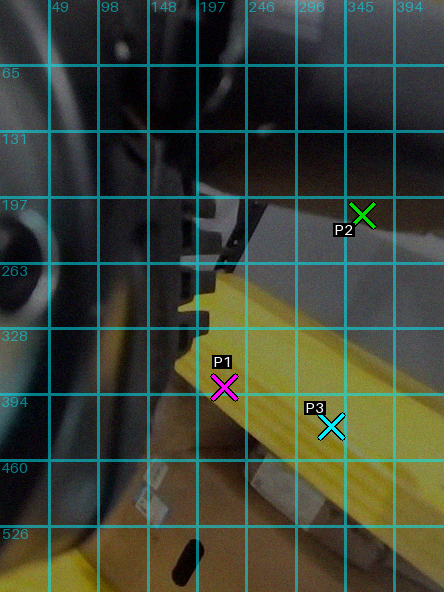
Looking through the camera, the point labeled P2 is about 0.072 meters away.
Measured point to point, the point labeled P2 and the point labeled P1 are 0.250 meters apart.
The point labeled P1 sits 0.300 meters from the camera.
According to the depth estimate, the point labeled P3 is 0.272 meters from the camera.
